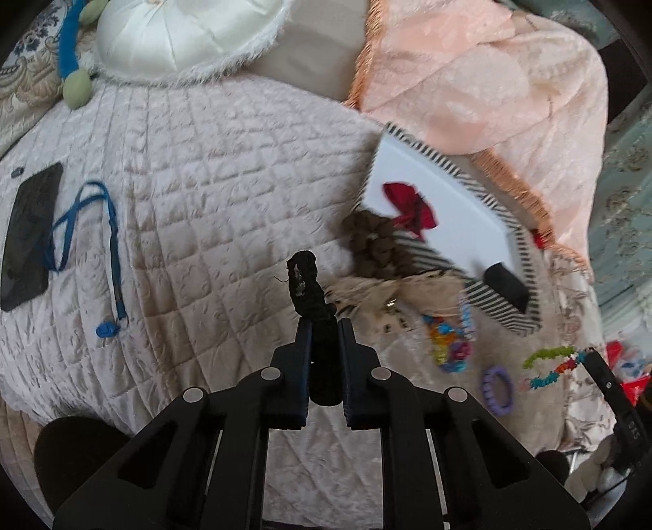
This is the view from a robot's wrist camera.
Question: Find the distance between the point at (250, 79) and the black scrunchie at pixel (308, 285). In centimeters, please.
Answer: 42.4

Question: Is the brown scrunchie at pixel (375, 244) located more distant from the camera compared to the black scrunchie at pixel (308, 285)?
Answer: yes

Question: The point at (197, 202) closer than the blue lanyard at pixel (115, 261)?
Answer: no

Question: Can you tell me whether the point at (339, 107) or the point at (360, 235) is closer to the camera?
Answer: point at (360, 235)

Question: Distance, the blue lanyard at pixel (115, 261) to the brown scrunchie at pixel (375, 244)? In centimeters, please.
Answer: 20.5

